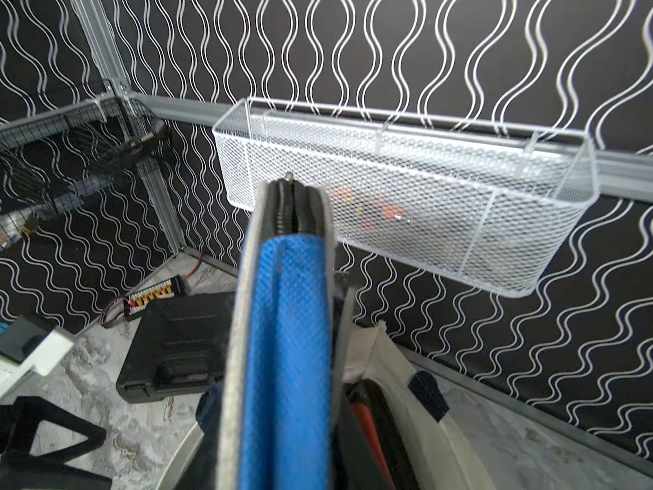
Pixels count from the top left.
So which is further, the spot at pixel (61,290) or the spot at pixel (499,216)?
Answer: the spot at pixel (61,290)
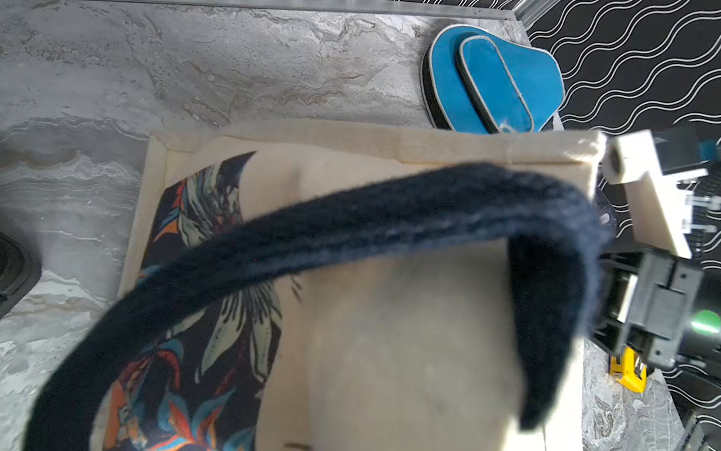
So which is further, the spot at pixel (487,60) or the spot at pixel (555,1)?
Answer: the spot at pixel (555,1)
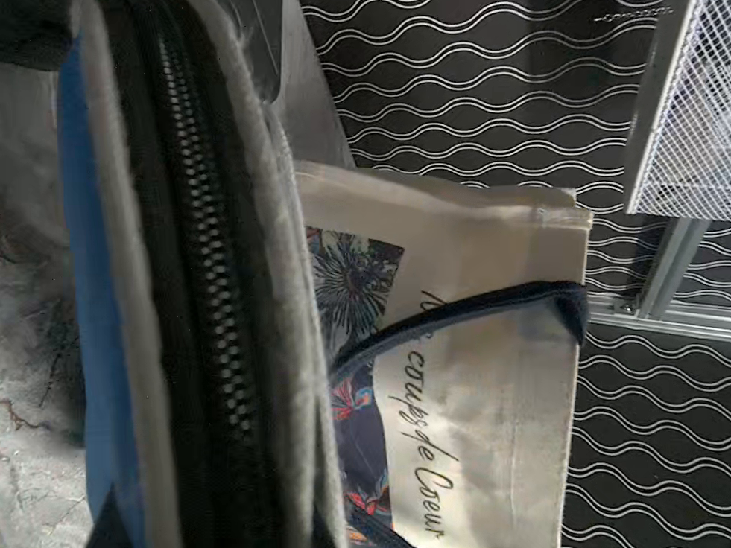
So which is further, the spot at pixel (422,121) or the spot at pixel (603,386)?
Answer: the spot at pixel (603,386)
